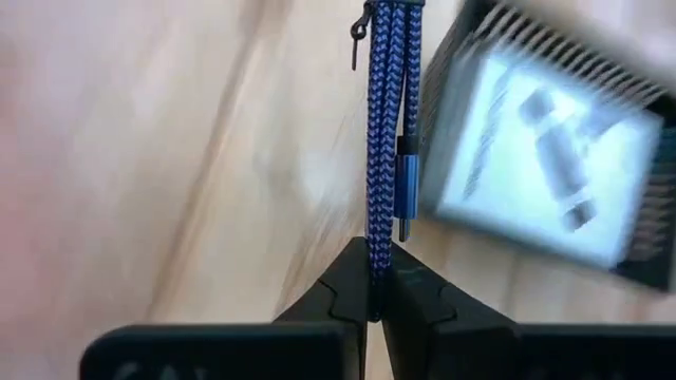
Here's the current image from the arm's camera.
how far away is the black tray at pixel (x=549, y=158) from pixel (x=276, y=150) 13.5 cm.
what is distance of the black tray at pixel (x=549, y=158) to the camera 16.8 cm.
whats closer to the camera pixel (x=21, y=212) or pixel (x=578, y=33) Pixel (x=21, y=212).
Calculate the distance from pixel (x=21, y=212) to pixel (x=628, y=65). 28.4 cm.
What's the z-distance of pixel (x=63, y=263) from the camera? 14.1 cm.
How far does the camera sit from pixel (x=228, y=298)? 15.8 cm.
